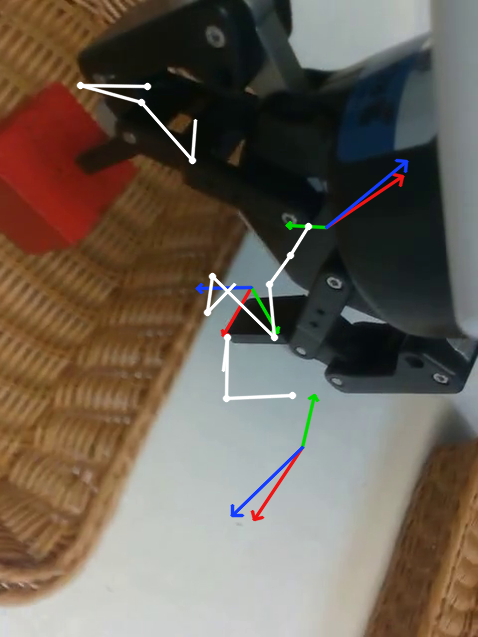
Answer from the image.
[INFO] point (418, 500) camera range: 21.6 inches
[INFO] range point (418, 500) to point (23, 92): 18.0 inches
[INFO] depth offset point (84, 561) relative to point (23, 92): -1.5 inches
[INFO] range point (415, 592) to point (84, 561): 13.1 inches
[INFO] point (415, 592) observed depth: 19.4 inches
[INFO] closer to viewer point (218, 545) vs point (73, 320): point (73, 320)
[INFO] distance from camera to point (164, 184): 13.8 inches
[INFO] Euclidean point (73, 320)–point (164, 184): 3.8 inches
